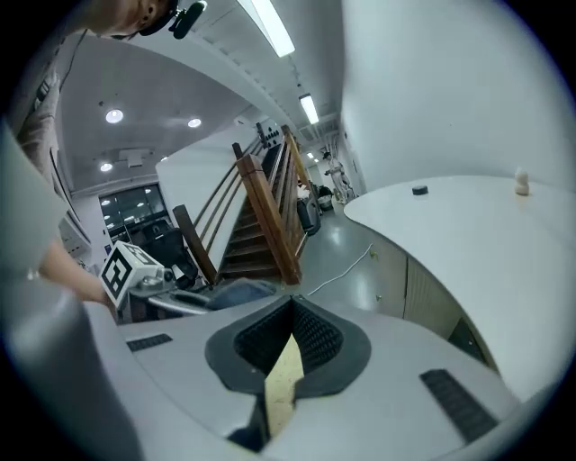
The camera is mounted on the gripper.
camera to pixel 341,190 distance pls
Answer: Depth: 3.91 m.
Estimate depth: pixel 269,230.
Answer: 1.22 m, roughly.
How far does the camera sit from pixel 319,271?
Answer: The camera is 1.43 m from pixel 319,271.
